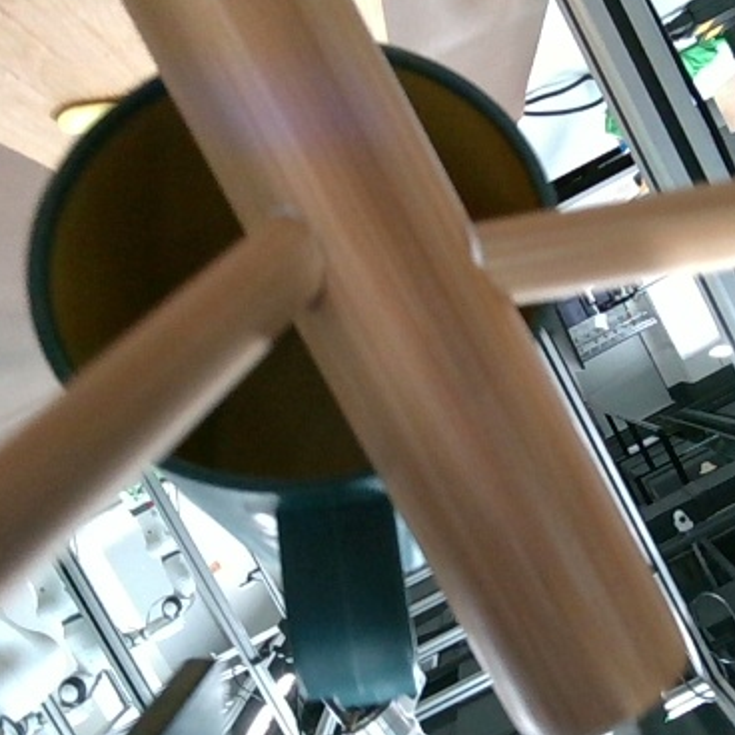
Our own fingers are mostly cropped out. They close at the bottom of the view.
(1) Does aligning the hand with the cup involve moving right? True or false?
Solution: false
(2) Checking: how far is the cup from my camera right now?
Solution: The camera is 131 mm from the cup.
